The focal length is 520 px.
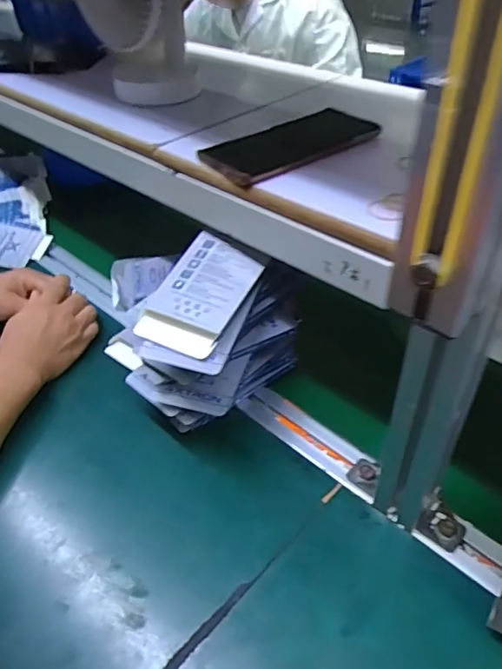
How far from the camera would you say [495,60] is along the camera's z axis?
0.584 feet

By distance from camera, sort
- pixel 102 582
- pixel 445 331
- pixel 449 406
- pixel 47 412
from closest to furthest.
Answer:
1. pixel 445 331
2. pixel 449 406
3. pixel 102 582
4. pixel 47 412

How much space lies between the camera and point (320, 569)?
1.377 feet

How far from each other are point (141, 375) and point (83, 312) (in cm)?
15.3

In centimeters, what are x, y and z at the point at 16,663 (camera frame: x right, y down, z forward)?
(-16.9, 23.8, 37.5)

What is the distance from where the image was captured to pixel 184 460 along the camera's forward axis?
0.49 meters

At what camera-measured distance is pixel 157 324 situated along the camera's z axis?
0.45 m

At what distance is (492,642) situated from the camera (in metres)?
0.38

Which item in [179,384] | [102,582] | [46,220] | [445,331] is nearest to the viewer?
[445,331]

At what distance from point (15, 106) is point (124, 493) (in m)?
0.49

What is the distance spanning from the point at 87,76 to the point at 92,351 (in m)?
0.36

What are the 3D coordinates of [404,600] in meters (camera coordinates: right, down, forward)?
(0.120, 0.208, 0.405)

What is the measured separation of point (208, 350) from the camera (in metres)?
0.43

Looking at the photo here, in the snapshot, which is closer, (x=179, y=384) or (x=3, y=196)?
(x=179, y=384)

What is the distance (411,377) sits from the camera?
345 mm

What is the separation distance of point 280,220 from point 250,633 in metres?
0.32

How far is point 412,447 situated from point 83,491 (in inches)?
11.70

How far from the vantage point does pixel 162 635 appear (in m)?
0.39

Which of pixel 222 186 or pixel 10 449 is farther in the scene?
pixel 10 449

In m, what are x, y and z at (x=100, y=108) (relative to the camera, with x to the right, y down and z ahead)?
(-0.165, -0.247, 0.567)

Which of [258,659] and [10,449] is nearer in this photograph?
[258,659]

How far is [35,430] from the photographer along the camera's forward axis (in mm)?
535

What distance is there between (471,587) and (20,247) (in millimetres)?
701
